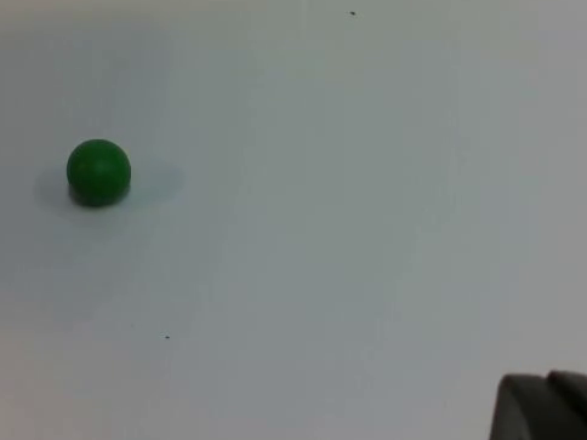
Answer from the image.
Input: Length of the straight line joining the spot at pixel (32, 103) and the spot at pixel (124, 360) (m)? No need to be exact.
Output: Around 0.26 m
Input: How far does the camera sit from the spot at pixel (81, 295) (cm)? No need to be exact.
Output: Around 46 cm
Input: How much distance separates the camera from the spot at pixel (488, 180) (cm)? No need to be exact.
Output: Around 53 cm
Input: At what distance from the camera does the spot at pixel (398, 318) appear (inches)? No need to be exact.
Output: Around 18 in
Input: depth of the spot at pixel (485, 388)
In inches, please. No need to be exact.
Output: Around 17 in
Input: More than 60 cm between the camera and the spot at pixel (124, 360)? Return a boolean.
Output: False
